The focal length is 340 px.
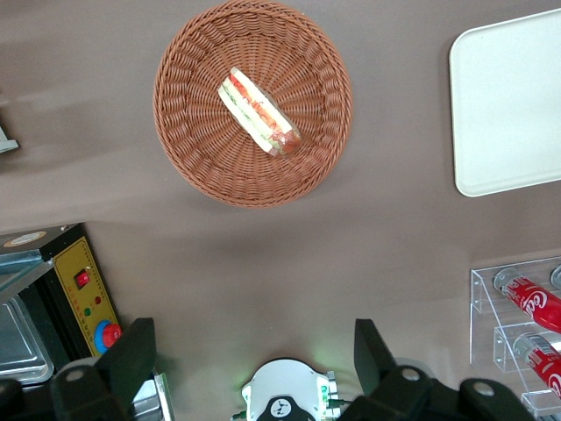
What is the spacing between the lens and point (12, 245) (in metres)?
0.544

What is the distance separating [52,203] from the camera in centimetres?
60.5

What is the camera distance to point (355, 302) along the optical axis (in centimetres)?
67.2

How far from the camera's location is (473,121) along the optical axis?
55.7 cm

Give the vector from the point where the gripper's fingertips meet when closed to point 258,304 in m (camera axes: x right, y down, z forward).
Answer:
(-0.037, 0.125, 0.512)

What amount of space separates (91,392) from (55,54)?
1.975 ft

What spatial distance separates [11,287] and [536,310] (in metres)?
0.772

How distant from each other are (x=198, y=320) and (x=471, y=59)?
26.42 inches

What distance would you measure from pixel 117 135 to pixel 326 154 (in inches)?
13.69

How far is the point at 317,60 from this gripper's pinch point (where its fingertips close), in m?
0.439

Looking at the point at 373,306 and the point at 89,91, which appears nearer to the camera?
the point at 89,91

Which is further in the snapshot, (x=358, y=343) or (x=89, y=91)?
(x=89, y=91)

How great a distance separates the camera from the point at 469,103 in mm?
548

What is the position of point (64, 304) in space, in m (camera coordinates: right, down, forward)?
(-0.346, 0.142, 0.534)

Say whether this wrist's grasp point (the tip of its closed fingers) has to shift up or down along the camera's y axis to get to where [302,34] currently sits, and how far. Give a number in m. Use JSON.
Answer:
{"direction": "up", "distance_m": 0.305}

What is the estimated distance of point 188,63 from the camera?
502 millimetres

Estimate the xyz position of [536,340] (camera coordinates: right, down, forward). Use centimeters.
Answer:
(44.0, 21.7, 58.6)

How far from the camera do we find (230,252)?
25.08 inches

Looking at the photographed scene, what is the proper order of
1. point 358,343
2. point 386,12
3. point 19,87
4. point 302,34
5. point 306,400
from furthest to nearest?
point 306,400, point 19,87, point 386,12, point 302,34, point 358,343

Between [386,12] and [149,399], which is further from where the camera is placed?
[149,399]

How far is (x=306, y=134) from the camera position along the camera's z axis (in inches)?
21.67

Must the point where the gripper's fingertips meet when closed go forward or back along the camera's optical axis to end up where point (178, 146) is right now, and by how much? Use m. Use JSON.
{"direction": "forward", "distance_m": 0.367}

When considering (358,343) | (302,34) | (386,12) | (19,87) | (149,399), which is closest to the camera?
(358,343)

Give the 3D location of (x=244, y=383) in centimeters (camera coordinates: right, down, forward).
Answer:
(-8.4, 37.2, 74.7)

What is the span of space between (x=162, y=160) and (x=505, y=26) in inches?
22.74

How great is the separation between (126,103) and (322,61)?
1.043 feet

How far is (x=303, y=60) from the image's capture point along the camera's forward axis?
0.514 m
